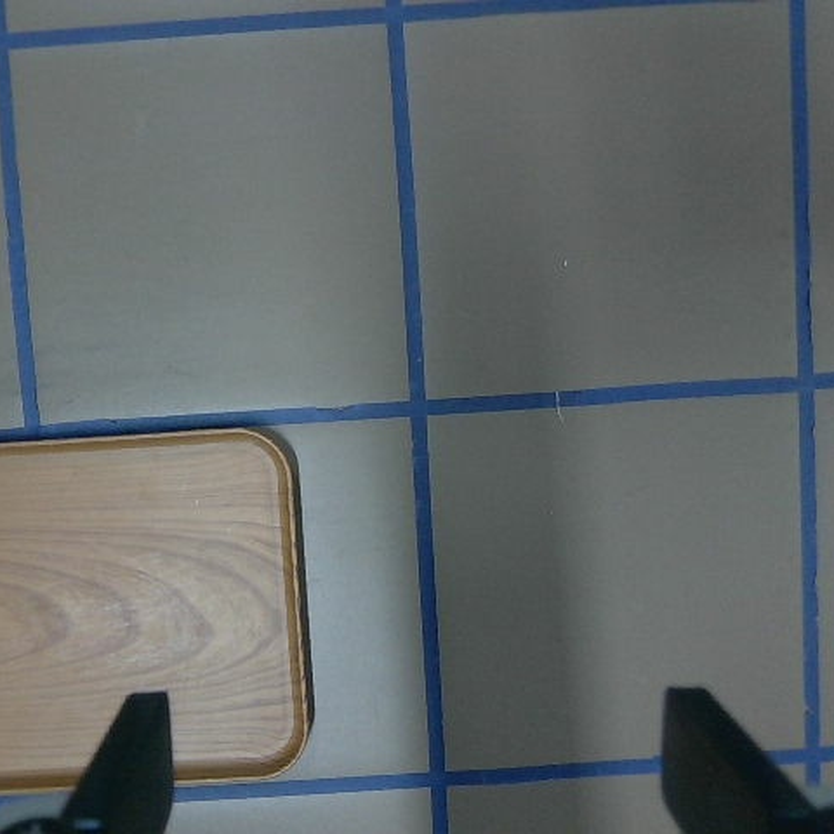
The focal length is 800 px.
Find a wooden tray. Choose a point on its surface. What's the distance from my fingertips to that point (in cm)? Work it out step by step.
Where the fingertips would meet: at (410, 708), depth ≈ 16.0 cm
Wooden tray: at (51, 608), depth ≈ 51.2 cm
Forward = object depth - fingertip depth = 51.2 - 16.0 = 35.2 cm
Right of the fingertips ≈ -20.3 cm
Down from the fingertips ≈ 6.5 cm
Distance = sqrt(forward^2 + right^2 + down^2) = sqrt(35.2^2 + (-20.3)^2 + 6.5^2) = 41.2 cm
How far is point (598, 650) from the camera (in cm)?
51.3
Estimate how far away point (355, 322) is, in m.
0.502
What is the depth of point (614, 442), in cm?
50.5
